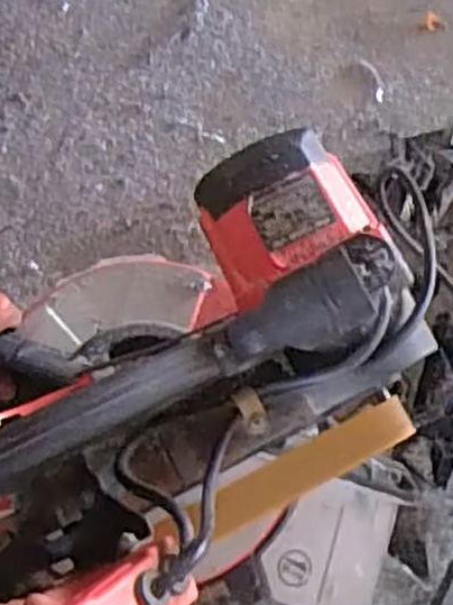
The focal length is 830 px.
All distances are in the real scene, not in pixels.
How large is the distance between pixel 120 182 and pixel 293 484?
0.38 metres

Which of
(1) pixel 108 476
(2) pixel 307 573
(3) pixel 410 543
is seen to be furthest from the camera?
(3) pixel 410 543

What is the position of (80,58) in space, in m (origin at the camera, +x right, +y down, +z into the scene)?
(-0.150, -0.250, 0.824)

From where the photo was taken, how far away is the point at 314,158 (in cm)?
54.2

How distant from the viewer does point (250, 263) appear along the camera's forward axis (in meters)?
0.53

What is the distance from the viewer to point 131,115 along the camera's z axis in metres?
0.82

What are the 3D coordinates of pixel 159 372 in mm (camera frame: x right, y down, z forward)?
(-35, 36, 438)

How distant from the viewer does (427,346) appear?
0.52 meters

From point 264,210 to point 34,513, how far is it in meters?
0.24

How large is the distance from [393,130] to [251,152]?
35.1cm

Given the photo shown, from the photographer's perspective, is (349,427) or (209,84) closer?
(349,427)

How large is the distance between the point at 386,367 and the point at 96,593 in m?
0.21

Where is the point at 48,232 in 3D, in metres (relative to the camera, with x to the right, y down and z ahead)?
(-0.170, -0.067, 0.783)

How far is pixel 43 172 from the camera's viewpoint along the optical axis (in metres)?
0.79

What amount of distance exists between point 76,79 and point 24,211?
15.1 cm

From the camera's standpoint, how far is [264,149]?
1.754 feet

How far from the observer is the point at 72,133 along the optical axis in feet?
2.65

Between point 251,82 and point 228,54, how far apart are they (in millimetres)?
39

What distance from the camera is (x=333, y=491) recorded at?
0.69m

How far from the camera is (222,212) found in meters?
0.55

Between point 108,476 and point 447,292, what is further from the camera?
point 447,292

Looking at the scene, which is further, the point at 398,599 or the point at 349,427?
the point at 398,599

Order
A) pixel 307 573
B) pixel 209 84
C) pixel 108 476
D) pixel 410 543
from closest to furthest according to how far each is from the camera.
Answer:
pixel 108 476, pixel 307 573, pixel 410 543, pixel 209 84
